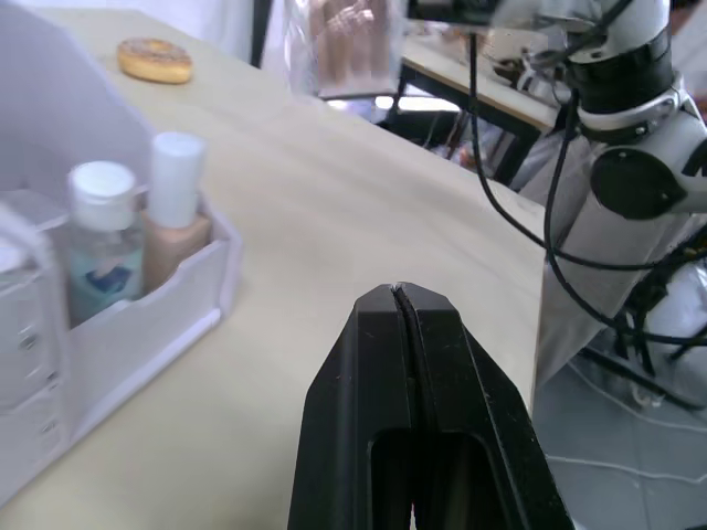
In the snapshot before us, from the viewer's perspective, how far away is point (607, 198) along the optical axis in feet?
1.125

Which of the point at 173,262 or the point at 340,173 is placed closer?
the point at 173,262

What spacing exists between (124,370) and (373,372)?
19.3 centimetres

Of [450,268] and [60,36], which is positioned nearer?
[60,36]

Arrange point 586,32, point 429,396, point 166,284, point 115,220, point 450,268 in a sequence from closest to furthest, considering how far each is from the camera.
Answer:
point 429,396 < point 115,220 < point 166,284 < point 586,32 < point 450,268

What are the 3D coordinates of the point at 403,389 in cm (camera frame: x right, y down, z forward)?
(0.7, 1.8, 6.1)

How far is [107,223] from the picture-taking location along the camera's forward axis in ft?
0.587

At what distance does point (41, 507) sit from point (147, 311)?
0.090m

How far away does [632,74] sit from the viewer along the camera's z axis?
0.937 ft

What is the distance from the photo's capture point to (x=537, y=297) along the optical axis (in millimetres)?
443

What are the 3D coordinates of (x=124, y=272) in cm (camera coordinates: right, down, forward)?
(-10.5, 0.4, 19.6)

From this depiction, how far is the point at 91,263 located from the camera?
0.605 feet

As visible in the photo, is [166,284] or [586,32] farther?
[586,32]

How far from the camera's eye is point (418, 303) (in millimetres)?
80

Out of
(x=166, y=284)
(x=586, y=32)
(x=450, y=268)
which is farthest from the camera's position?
(x=450, y=268)

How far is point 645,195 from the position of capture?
325 mm

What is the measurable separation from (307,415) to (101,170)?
0.165 meters

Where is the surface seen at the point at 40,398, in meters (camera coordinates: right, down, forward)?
(-0.118, 0.051, 0.160)

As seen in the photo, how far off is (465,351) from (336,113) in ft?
2.189

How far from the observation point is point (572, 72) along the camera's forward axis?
30.4 cm

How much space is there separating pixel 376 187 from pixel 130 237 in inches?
14.10

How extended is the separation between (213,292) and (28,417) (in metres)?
0.115

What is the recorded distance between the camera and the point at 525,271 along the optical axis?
18.77 inches
